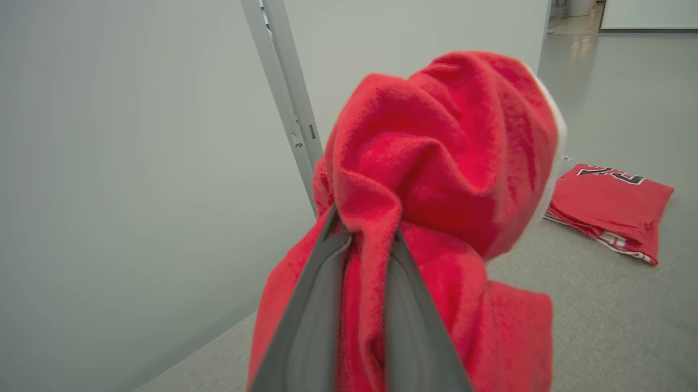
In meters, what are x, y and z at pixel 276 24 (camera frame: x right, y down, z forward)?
(-0.136, -0.309, 0.497)

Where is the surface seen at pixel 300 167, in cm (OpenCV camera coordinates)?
(-11.2, -4.7, 62.6)

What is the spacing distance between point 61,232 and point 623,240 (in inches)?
33.83

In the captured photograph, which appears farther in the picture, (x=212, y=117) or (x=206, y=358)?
(x=212, y=117)

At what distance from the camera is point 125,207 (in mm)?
462

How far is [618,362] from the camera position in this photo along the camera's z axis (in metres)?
0.248

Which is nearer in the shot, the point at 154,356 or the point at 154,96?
the point at 154,96

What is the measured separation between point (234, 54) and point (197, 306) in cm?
55.4

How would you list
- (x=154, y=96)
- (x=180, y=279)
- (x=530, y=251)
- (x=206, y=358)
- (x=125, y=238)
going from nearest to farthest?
(x=206, y=358) → (x=530, y=251) → (x=154, y=96) → (x=125, y=238) → (x=180, y=279)

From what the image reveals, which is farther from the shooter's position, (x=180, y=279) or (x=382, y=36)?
(x=382, y=36)

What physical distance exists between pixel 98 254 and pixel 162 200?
145mm

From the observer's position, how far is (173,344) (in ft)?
1.993

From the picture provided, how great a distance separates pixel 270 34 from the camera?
1.628 ft

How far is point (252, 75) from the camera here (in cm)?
49.9

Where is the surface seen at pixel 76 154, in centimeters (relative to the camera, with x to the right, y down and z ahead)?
(-42.9, -5.2, 39.8)

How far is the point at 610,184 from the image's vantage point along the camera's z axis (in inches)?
17.08

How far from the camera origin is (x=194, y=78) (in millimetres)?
451

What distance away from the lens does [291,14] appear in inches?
19.85

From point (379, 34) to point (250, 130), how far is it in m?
0.372

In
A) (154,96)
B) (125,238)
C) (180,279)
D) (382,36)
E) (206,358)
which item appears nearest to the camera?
(206,358)

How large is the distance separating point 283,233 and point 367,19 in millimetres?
536

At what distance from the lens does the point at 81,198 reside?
421 millimetres

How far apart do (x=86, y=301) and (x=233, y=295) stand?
27.9 centimetres
